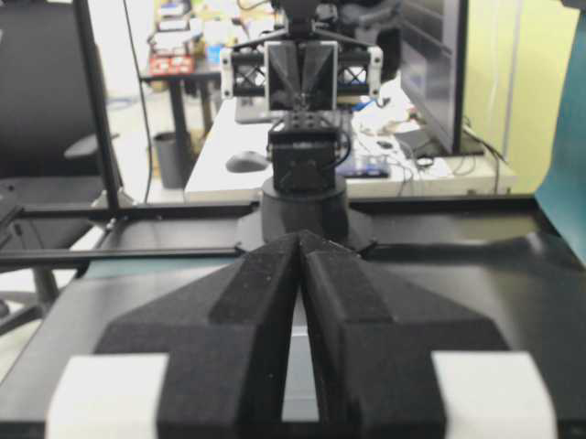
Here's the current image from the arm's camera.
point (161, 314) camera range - 4 inches
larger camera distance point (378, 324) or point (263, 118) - point (263, 118)
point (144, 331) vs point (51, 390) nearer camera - point (144, 331)
